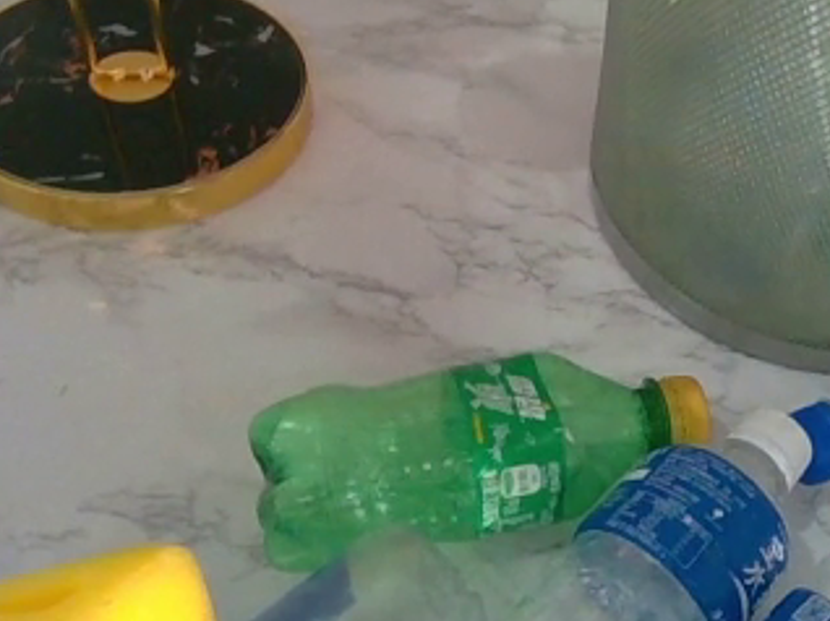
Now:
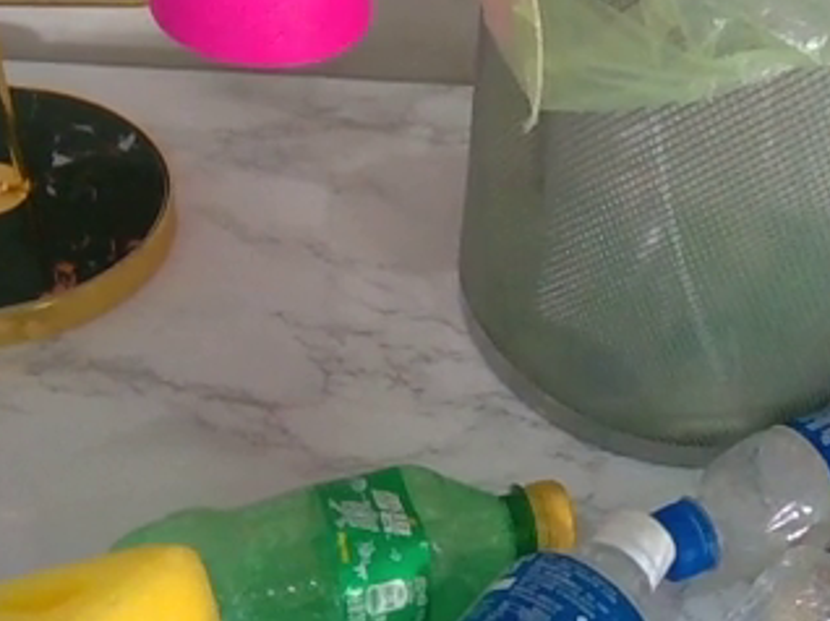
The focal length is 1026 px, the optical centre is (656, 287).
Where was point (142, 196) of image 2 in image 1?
[280, 87]
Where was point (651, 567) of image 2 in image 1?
[787, 467]
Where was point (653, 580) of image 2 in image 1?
[789, 481]
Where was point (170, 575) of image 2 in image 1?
on the gripper
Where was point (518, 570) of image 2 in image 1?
[652, 461]
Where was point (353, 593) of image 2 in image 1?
[488, 475]
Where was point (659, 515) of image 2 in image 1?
[796, 415]
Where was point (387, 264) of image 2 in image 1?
[518, 160]
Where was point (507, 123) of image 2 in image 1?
out of view
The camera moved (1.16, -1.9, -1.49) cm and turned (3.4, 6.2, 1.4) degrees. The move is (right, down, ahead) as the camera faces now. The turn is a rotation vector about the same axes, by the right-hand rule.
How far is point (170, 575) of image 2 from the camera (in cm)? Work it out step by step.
In image 1: it moves with the camera, so can't triangulate
Estimated depth ~ 8.8 cm
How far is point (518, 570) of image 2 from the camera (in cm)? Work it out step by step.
In image 1: (652, 461)
Lens distortion: small
With the camera's turn undone = (652, 461) rotated by (-3.4, -6.2, -1.4) degrees = (545, 527)
Disparity in y = 527 - 570 = -43 px
Pixels from centre = 527 - 287 = 240 px
Depth = (focal length * move down - pixels from centre * move ahead) / disparity = (1026 * (-1.9) - 240 * (-1.49)) / (-43) = (-1949.4 - (-357.6)) / (-43) = -1591.8 / (-43) = 37.0 cm
